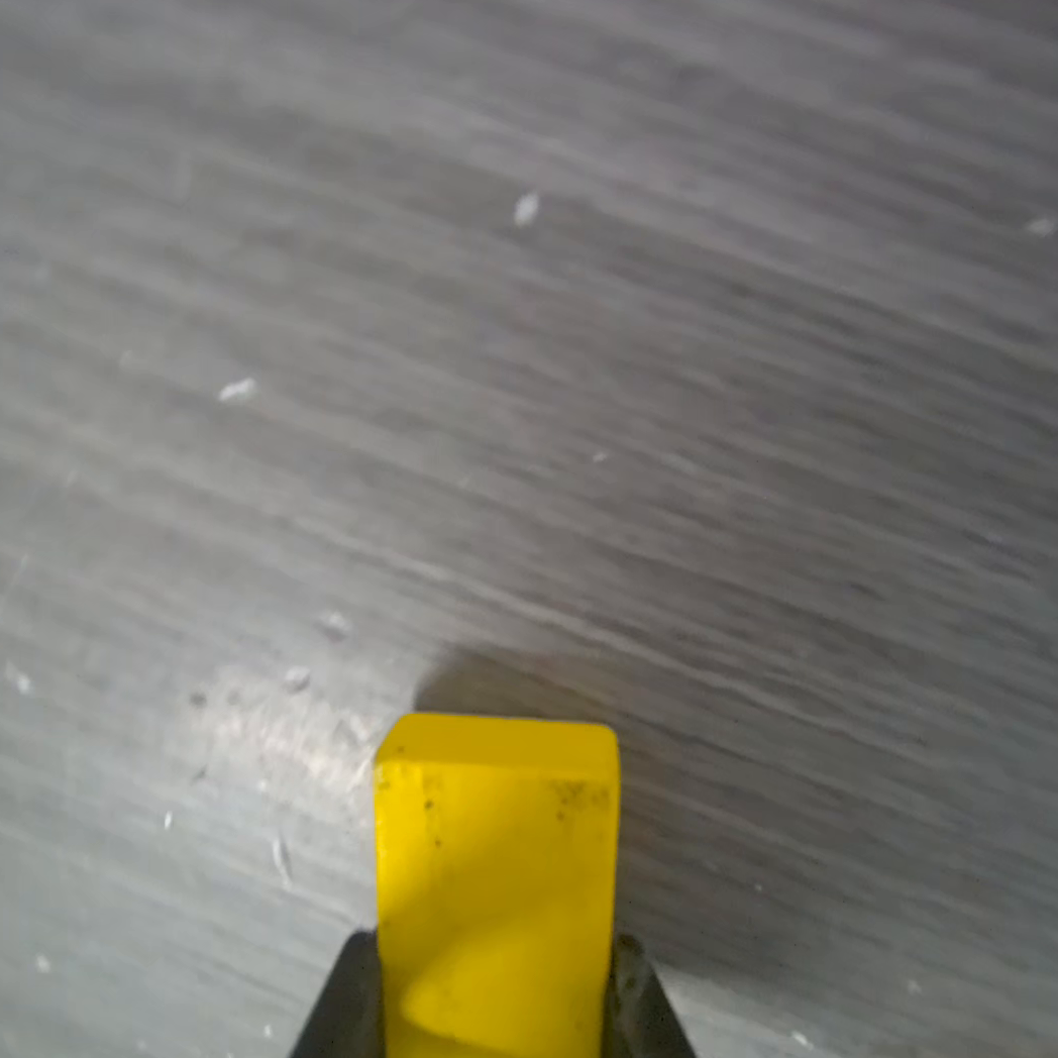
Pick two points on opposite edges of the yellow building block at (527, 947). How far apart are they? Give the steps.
Actual size ≈ 2.7 cm
Endpoints: (379, 947), (611, 947)
Size in the image = 611 − 379 = 232 px
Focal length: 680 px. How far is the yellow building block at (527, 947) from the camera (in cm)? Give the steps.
Distance from the camera = focal length × actual size ÷ size in the image = 680 × 2.7 ÷ 232 = 7.9 cm
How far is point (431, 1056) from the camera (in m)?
0.081
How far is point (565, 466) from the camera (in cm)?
8.2
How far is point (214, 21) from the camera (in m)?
0.078
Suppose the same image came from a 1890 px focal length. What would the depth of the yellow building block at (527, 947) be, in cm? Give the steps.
Distance from the camera = focal length × actual size ÷ size in the image = 1890 × 2.7 ÷ 232 = 22.0 cm
